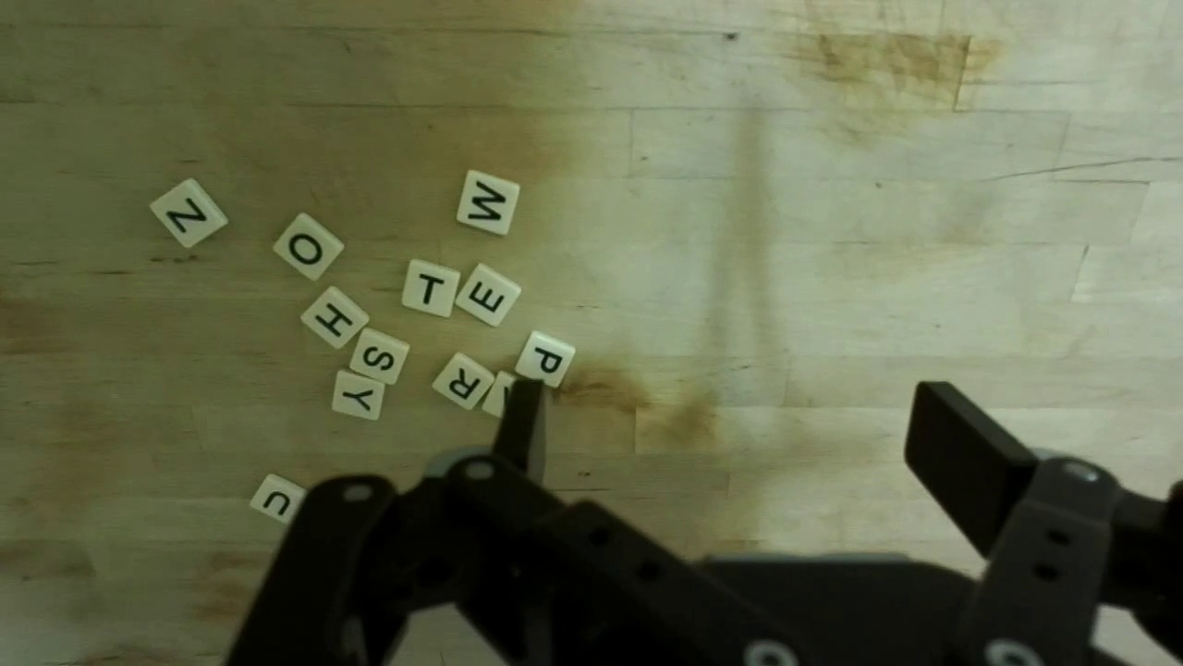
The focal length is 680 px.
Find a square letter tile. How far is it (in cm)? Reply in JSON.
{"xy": [190, 215], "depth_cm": 23.9}
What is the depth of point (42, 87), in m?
0.23
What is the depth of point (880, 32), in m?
0.22
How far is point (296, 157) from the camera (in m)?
0.23
